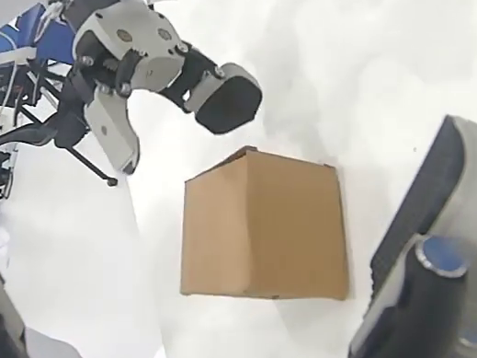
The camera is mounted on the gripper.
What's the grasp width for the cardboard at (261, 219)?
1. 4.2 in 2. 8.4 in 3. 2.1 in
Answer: 1
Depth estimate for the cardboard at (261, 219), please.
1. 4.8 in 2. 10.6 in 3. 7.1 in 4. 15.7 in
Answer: 2
